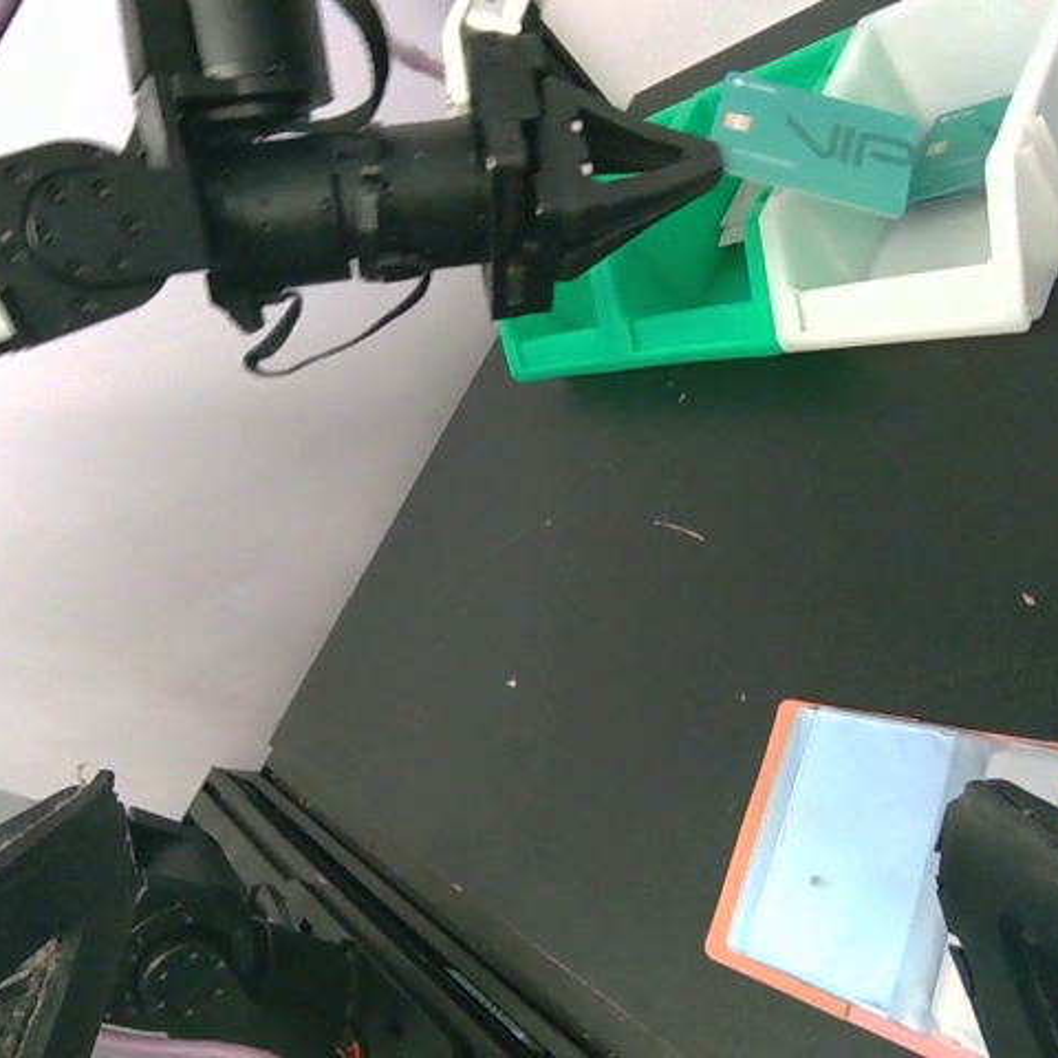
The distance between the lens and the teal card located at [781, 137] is 14.0 in.
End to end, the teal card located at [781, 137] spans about 3.3 in.
